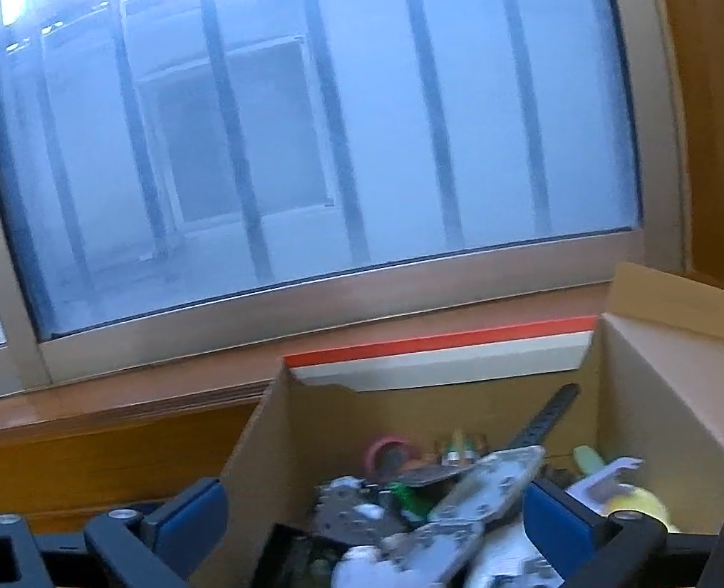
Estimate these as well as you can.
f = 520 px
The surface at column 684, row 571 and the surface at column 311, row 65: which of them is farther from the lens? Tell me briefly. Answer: That would be the surface at column 311, row 65.
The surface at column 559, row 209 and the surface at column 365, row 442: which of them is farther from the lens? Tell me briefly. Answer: That would be the surface at column 559, row 209.
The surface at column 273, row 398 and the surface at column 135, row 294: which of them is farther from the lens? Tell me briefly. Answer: That would be the surface at column 135, row 294.
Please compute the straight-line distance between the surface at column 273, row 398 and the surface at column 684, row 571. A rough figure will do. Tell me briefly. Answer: approx 302 mm
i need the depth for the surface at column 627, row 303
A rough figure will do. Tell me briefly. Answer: 362 mm, roughly.
